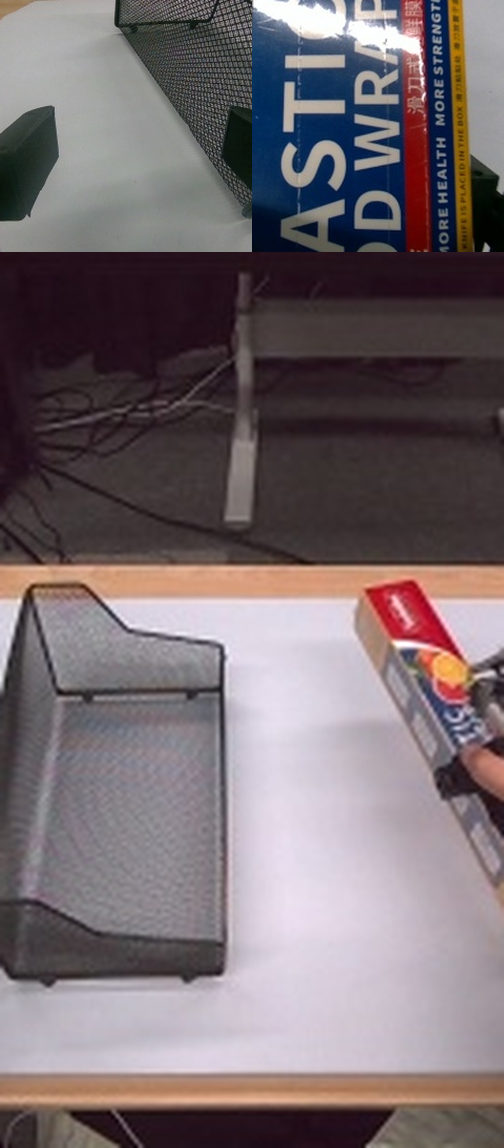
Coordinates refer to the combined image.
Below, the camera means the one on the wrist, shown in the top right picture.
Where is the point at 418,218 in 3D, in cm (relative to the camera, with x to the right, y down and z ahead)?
(1.0, 2.3, 7.2)

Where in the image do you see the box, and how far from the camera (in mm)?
[337,130], 72 mm

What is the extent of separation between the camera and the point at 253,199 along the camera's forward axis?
0.219 feet

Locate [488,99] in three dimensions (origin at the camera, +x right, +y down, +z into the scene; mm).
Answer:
(86, -21, 246)

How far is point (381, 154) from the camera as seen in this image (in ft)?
0.239

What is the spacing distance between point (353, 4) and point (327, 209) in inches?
2.16

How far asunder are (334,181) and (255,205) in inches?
0.85

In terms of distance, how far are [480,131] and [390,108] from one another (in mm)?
184

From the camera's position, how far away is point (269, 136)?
2.72 inches

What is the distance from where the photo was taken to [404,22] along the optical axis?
0.077 metres

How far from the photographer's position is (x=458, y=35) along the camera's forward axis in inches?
3.12

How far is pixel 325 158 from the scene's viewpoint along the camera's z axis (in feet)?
0.231

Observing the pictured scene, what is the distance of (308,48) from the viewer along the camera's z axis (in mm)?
72

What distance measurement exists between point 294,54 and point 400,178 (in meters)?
0.043

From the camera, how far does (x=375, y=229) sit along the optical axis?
70mm
